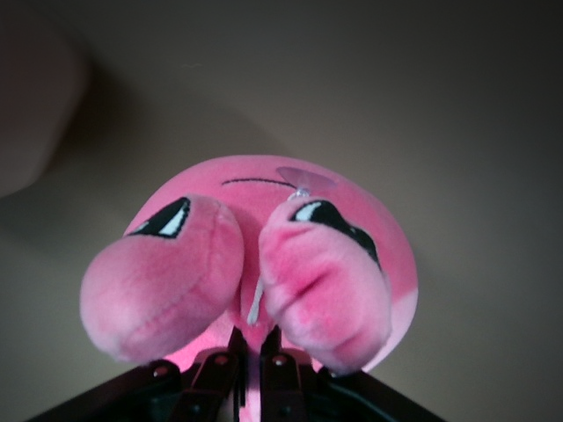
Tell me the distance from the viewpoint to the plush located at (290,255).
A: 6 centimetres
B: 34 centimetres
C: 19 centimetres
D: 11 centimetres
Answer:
D
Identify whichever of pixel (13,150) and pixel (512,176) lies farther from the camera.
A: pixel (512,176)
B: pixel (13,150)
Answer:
A
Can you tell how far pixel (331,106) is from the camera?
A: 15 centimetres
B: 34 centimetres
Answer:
B
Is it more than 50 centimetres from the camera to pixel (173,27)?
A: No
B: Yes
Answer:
A
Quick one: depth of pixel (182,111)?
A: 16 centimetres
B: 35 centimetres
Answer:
B
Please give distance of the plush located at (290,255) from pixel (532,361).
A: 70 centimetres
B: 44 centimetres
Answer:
B
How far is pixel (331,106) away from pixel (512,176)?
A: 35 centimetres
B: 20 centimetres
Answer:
B
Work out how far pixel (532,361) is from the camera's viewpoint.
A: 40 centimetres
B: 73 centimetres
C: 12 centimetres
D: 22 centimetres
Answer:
A
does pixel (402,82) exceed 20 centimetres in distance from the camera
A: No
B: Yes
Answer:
B
